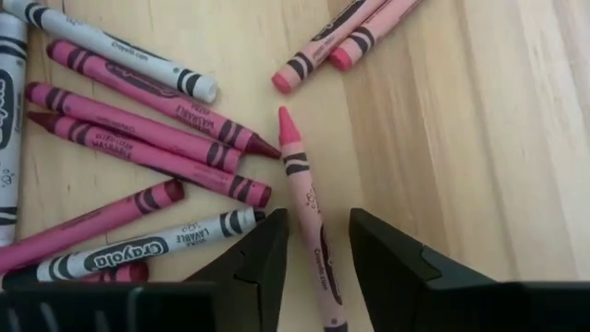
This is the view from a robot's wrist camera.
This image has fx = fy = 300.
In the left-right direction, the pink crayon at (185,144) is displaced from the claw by 4.7 centimeters to the left.
